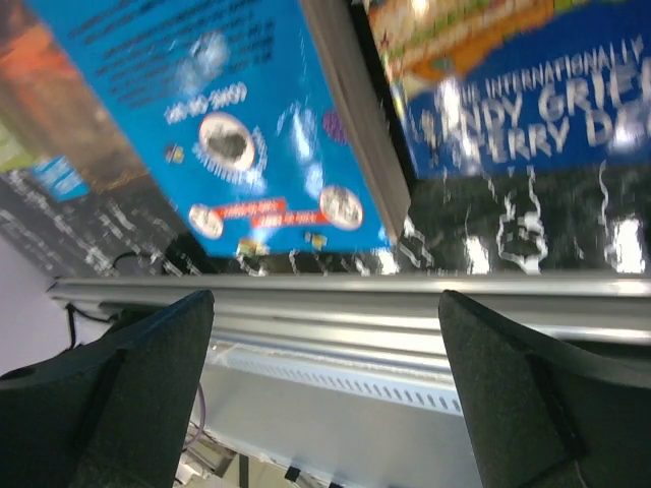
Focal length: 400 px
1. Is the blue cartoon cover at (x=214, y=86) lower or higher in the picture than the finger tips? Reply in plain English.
In the picture, the blue cartoon cover at (x=214, y=86) appears higher than the finger tips.
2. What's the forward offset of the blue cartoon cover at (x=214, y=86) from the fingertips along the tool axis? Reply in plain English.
The gripper's remaining advance to be level with the blue cartoon cover at (x=214, y=86) is 7.8cm.
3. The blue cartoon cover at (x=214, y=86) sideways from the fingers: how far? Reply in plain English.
The lateral offset of the blue cartoon cover at (x=214, y=86) from the gripper fingertips is 4.6cm to the left.
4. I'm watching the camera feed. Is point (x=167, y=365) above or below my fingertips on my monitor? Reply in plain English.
In the image, point (x=167, y=365) is below the fingertips.
